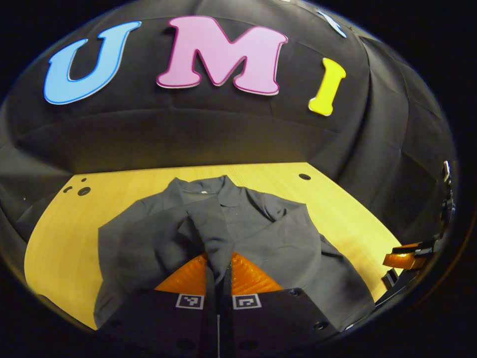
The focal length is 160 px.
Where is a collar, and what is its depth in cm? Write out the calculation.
Pixel: (221, 185)
Opposite edges: (167, 188), (240, 191)
Apparent span = sqrt((240 - 167)^2 + (191 - 188)^2) = 73 px
Real span: about 21.5 cm
Distance = focal length * real span / apparent span = 160 * 21.5 / 73 = 47.1 cm
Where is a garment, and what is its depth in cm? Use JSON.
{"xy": [274, 232], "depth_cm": 30.9}
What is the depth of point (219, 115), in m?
0.443
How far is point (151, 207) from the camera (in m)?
0.378
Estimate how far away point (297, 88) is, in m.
0.403
